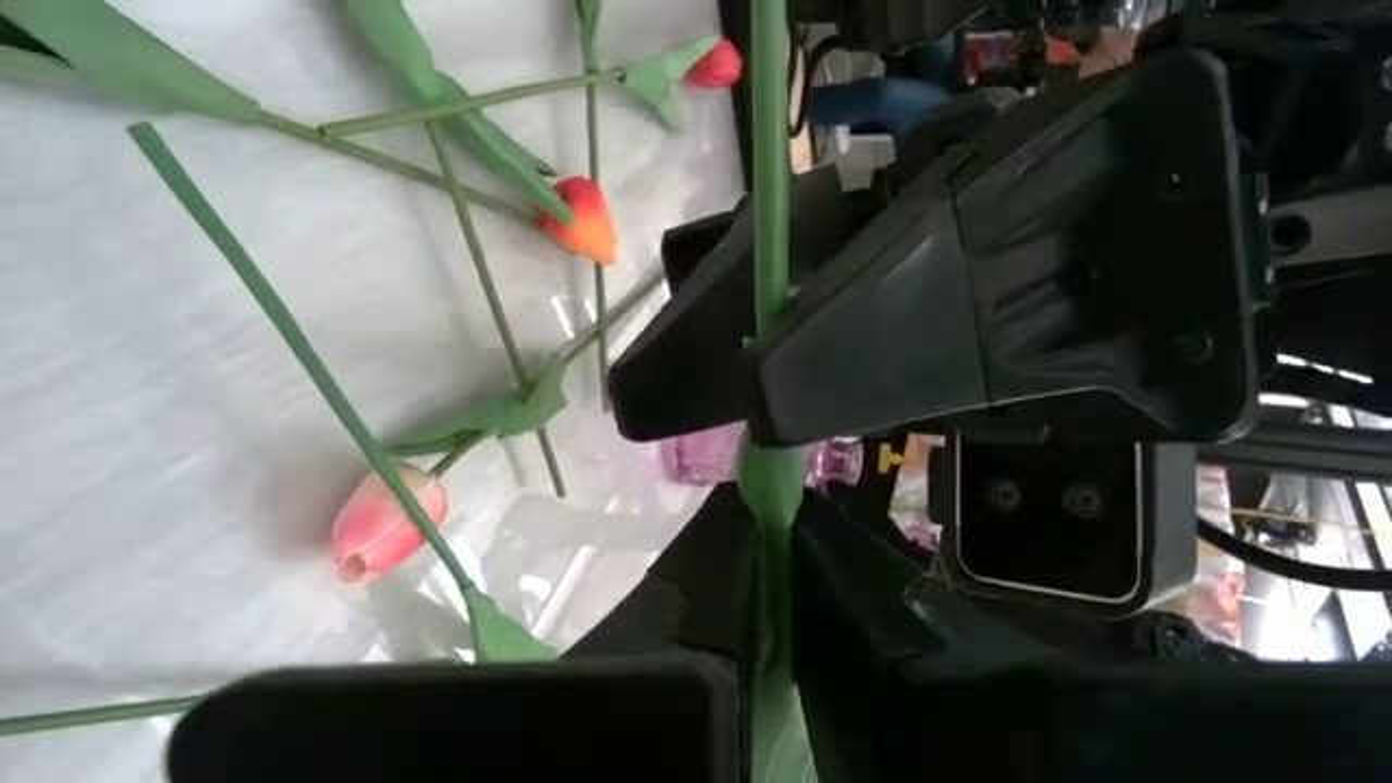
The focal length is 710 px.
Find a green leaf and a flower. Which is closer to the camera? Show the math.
Green leaf: at (109, 46), depth ≈ 16.2 cm
Flower: at (588, 238), depth ≈ 33.5 cm
Comparison: 16.2 < 33.5
Closer to the camera: green leaf
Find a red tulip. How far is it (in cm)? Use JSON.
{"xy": [718, 68], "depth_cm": 45.5}
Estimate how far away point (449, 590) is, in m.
0.312
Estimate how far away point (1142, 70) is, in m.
0.098
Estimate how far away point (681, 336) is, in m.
0.111
